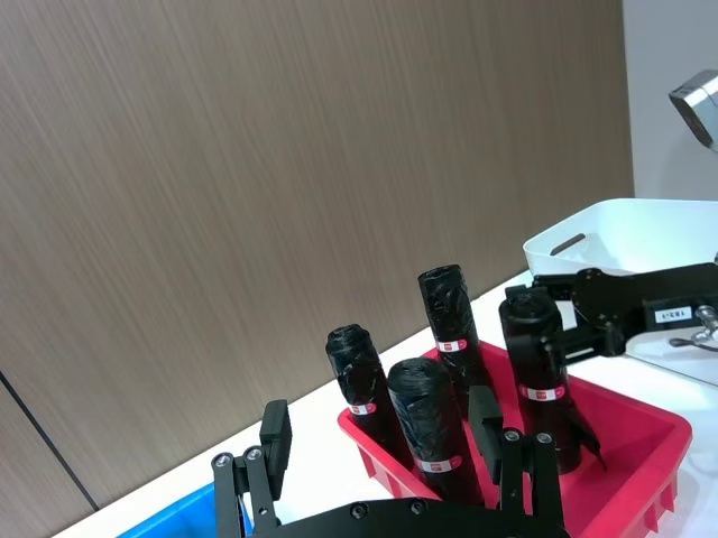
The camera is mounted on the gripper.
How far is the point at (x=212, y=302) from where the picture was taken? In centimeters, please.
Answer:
52.4 cm
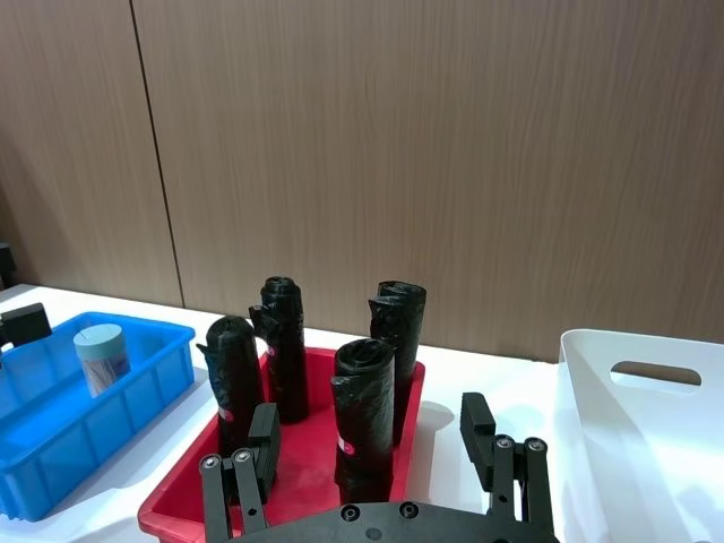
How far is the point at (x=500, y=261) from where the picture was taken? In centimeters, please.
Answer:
57.0 cm
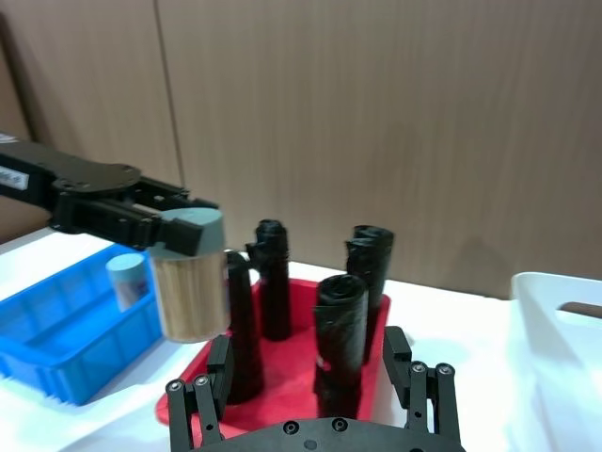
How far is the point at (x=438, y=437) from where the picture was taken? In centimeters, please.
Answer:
11.1 cm
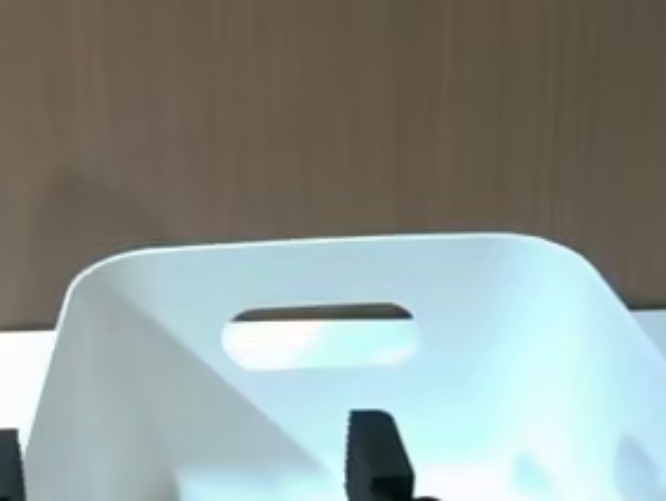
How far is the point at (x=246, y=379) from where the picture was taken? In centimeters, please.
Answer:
39.7 cm
